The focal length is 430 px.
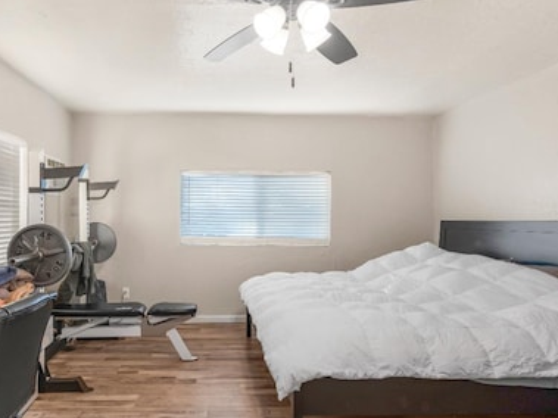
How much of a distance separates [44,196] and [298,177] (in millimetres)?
2789

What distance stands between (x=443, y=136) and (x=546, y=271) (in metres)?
2.27

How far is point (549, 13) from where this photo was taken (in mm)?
2767

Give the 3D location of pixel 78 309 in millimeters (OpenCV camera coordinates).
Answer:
(-1645, 831, 3243)

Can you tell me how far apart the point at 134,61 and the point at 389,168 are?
3.25 metres

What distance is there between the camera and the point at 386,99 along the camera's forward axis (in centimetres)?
447

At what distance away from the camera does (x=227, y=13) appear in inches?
95.5

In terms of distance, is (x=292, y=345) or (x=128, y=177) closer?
(x=292, y=345)

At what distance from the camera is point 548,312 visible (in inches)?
103

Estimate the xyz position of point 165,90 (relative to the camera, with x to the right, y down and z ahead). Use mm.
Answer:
(-1056, -1089, 3812)

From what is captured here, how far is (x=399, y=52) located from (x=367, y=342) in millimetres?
2055

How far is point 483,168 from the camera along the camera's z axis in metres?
4.48

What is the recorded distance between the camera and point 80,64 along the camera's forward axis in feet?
10.0

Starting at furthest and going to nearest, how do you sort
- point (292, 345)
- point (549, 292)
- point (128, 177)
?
point (128, 177) → point (549, 292) → point (292, 345)

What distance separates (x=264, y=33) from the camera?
6.01ft

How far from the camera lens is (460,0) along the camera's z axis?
251 cm

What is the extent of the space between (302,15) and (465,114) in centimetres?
350

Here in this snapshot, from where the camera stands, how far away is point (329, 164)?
201 inches

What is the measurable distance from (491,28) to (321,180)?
2.50m

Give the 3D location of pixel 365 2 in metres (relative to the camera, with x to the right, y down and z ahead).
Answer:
(0.34, -0.87, 1.90)

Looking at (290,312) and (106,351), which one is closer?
(290,312)

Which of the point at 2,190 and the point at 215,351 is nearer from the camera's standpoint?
the point at 2,190

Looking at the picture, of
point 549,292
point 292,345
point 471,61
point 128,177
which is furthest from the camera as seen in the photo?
point 128,177
